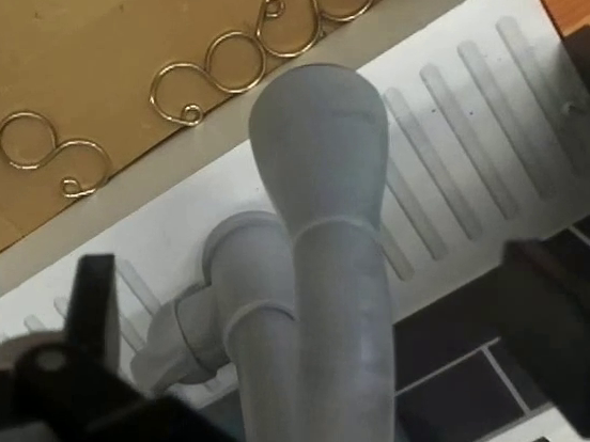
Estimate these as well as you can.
Work out how far the surface at x=460, y=281 is from the camera's viewpoint.
Options: 61.1 cm | 39.1 cm | 95.6 cm
39.1 cm
camera to the surface at x=114, y=377 distance pls
Options: 6.0 cm | 11.0 cm
11.0 cm
At what distance from the camera does the surface at x=547, y=83 appear?
Options: 36.3 cm | 16.7 cm | 7.7 cm | 78.9 cm
36.3 cm
distance from the surface at x=187, y=314 to the surface at x=574, y=131?
Options: 60.6 cm | 34.5 cm | 19.7 cm | 106.3 cm
19.7 cm
